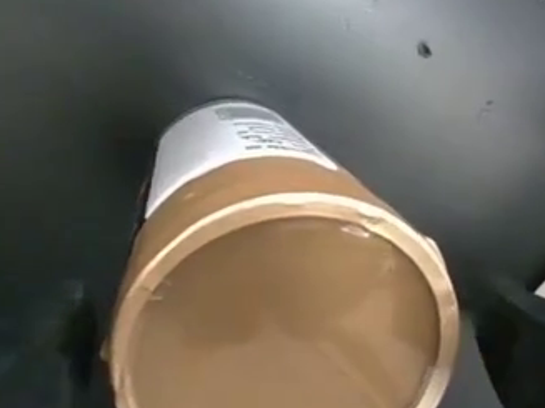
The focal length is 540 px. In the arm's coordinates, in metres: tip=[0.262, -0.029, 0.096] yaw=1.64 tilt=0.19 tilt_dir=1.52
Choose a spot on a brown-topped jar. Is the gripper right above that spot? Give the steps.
Brown-topped jar: at (282, 347)
Where the gripper would land: (286, 308)
Error right in the picture: about -0.003 m
Error up in the picture: about -0.001 m
Picture right, in the arm's axes = (cos(yaw), sin(yaw)) = (cos(1.64), sin(1.64)) = (-0.069, 0.998)
Picture up, in the arm's axes = (-sin(yaw), cos(yaw)) = (-0.998, -0.069)
Move = error right * picture right + error up * picture up = -0.003 * (-0.069, 0.998) + (-0.001) * (-0.998, -0.069) = (0.001, -0.003) m
Goal = tip + move = (0.262, -0.029) + (0.001, -0.003) = (0.263, -0.032) m
Length of the move = sqrt(0.001^2 + (-0.003)^2) = 0.003 m
Lined up (within 0.02 m)? 0.003 < 0.02, so yes
